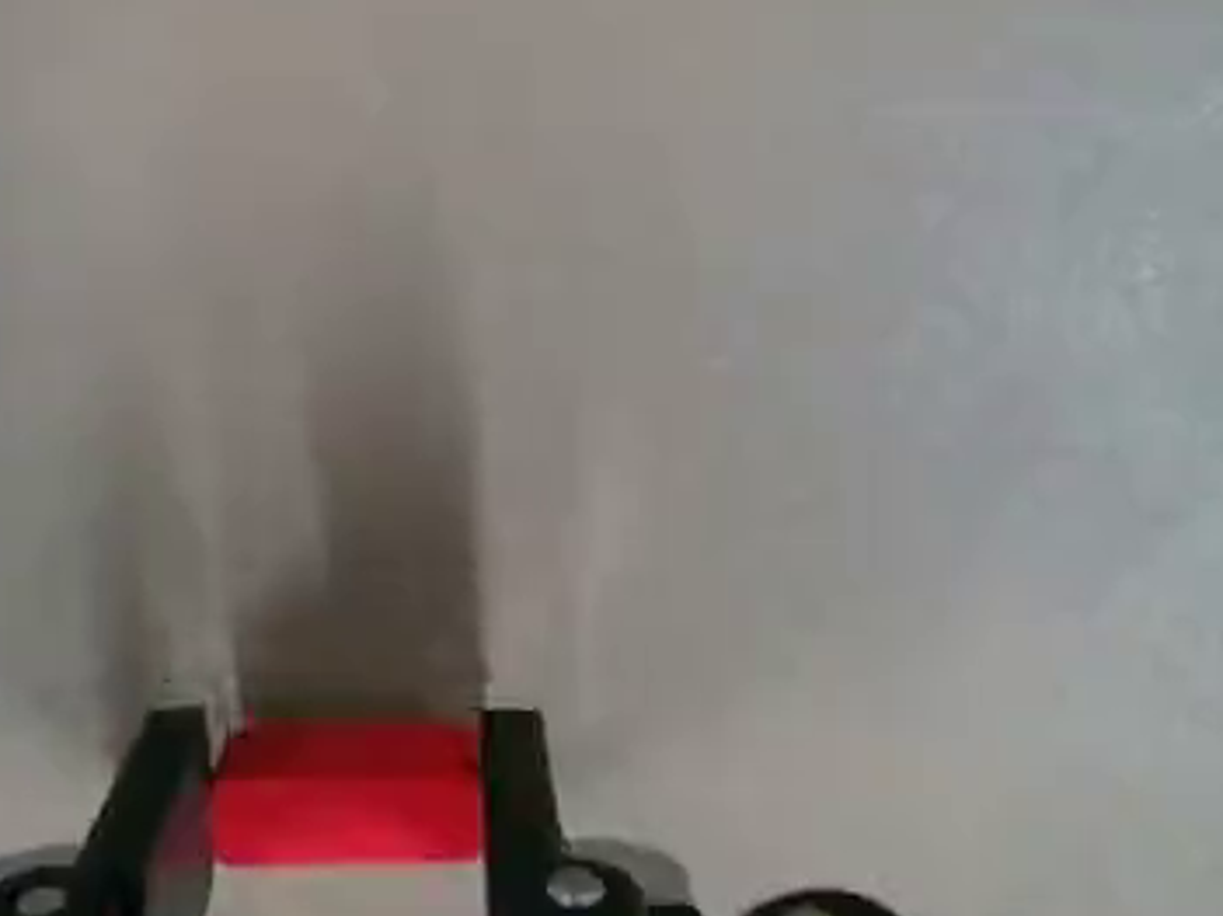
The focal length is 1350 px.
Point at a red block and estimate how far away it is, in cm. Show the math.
Location: (346, 795)
Edge pixels: (346, 719), (346, 868)
Apparent span = 868 - 719 = 149 px
Physical span ~ 1.7 cm
Distance = focal length * physical span / apparent span = 1350 * 1.7 / 149 = 15.4 cm
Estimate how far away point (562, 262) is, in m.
0.15
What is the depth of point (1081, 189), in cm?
15.2
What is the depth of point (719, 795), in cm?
16.9
